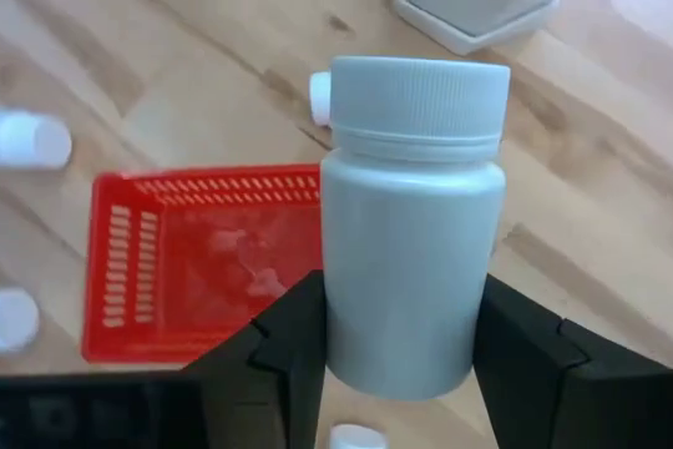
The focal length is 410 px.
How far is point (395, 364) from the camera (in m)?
0.083
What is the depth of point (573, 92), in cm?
29.7
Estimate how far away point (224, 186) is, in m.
0.262
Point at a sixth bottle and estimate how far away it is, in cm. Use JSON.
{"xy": [413, 225], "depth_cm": 7.5}
